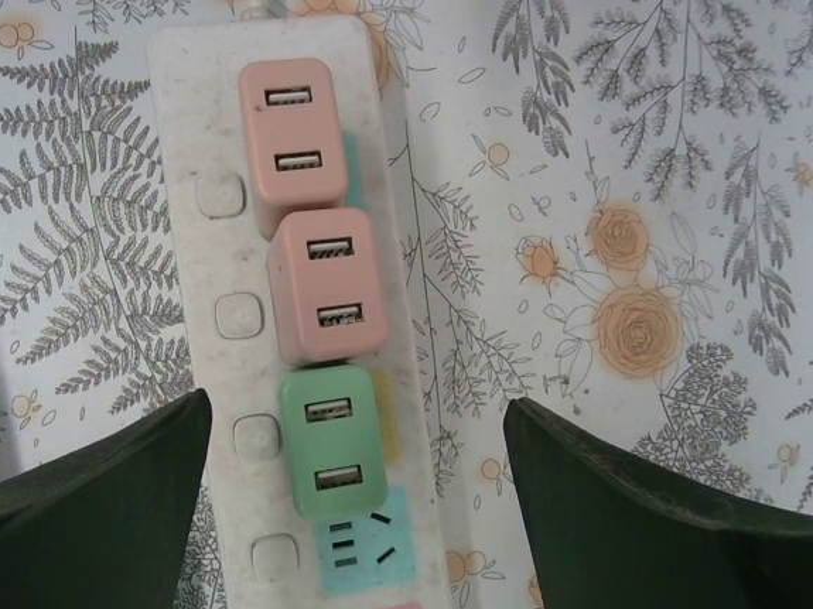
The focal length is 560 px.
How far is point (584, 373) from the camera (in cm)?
23.9
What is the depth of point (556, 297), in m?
0.238
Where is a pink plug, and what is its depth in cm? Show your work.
Position in the image: (290, 134)
Edge pixels: (280, 59), (305, 208)
Apparent span = √((305 − 280)² + (208 − 59)²) = 151 px
Physical span ≈ 4.1 cm
Depth = focal length × physical span ÷ apparent span = 560 × 4.1 ÷ 151 = 15.2 cm
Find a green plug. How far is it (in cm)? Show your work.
Position in the image: (334, 438)
Edge pixels: (322, 368), (343, 517)
Apparent span = √((343 − 322)² + (517 − 368)²) = 150 px
Physical span ≈ 4.0 cm
Depth = focal length × physical span ÷ apparent span = 560 × 4.0 ÷ 150 = 14.9 cm
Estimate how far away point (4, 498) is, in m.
0.078
